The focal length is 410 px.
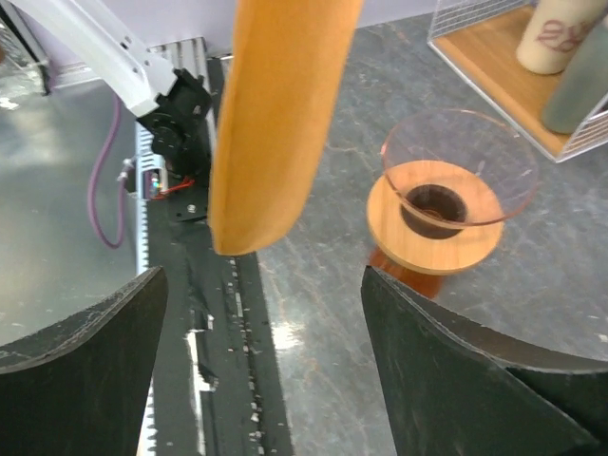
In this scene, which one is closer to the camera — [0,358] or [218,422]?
[0,358]

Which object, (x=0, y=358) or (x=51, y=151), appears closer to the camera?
(x=0, y=358)

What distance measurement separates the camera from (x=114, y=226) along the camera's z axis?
560mm

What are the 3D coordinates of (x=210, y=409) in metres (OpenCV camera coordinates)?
(-0.102, 0.198, 0.436)

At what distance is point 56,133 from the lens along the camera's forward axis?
2.163ft

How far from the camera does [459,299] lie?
49.4 cm

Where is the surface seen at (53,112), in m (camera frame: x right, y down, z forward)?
(-0.444, -0.205, 0.687)

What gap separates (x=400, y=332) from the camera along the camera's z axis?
111mm

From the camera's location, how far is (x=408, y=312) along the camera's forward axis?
105 millimetres

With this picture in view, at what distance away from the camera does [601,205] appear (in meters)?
0.55

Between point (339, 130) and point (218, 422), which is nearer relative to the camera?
point (218, 422)

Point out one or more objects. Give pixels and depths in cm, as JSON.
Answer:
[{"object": "dripper", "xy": [432, 252], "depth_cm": 36.9}]

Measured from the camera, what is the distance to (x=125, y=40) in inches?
17.28

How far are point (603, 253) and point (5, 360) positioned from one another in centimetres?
60.8

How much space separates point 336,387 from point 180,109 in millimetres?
365

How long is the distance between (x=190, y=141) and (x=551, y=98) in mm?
487

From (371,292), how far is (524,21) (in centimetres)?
77.4

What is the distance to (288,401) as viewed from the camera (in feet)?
1.45
